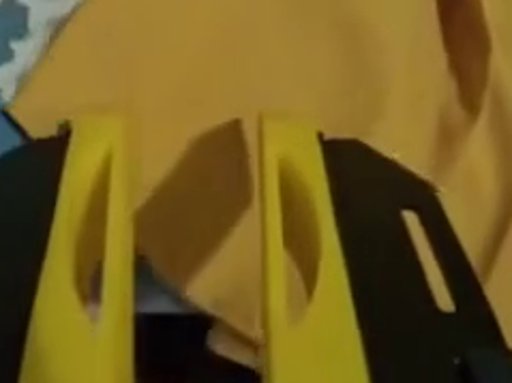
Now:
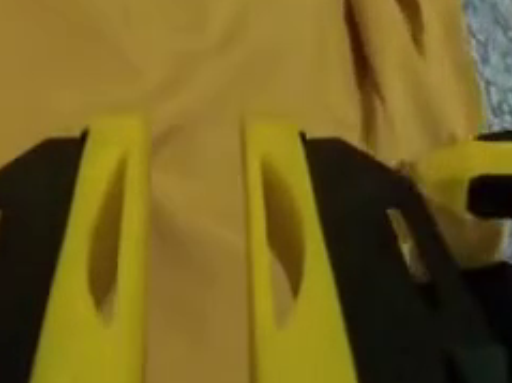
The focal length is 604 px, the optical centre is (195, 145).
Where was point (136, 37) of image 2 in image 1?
[448, 76]
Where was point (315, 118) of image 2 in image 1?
out of view
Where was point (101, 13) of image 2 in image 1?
[427, 48]
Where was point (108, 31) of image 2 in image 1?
[429, 66]
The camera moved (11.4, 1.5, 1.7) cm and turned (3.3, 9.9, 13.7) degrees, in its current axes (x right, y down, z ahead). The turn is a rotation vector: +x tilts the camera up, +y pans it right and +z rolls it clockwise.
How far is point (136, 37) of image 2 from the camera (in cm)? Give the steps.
In image 1: (448, 76)
Lens distortion: too large to triangulate
Depth ~ 34.7 cm
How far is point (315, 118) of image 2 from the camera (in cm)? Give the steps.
In image 1: out of view, so can't triangulate
Depth ~ 43.5 cm
